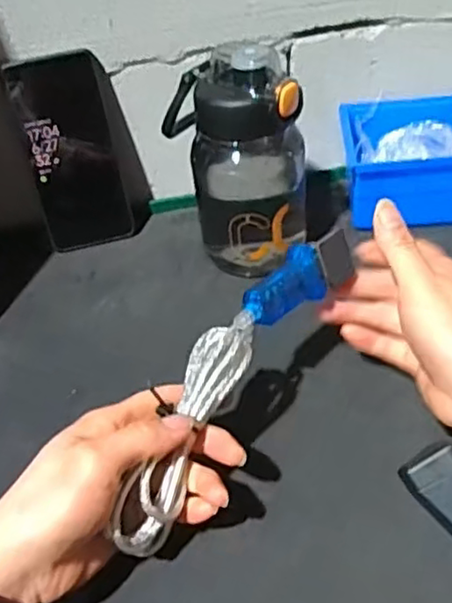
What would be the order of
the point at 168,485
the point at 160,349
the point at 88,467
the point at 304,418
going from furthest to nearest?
1. the point at 160,349
2. the point at 304,418
3. the point at 168,485
4. the point at 88,467

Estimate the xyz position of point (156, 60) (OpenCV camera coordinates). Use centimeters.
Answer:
(-5.7, -19.8, 55.9)

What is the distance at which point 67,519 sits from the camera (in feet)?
0.985

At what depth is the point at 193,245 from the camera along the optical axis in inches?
23.44

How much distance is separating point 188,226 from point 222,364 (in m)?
0.273

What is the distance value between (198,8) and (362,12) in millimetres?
138

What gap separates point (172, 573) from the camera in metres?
0.363

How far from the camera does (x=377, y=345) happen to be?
434mm

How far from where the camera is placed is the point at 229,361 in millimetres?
369

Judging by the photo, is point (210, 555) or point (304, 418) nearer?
point (210, 555)

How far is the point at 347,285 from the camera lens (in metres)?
0.445

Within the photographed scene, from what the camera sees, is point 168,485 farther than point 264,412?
No

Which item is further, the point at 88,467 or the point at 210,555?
the point at 210,555

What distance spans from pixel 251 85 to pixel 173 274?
0.174m

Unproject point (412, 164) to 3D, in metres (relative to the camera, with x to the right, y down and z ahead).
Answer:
(0.150, -0.110, 0.547)

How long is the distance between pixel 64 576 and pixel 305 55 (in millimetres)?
454

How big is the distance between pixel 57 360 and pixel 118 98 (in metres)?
0.231

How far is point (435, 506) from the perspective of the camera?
306 millimetres

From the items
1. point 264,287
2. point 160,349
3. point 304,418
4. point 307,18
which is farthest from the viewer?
point 307,18

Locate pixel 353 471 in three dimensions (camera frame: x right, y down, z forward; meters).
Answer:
(0.078, 0.105, 0.405)

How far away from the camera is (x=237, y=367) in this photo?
0.372 m

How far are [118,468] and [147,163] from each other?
36.9 cm

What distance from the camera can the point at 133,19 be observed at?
21.15 inches
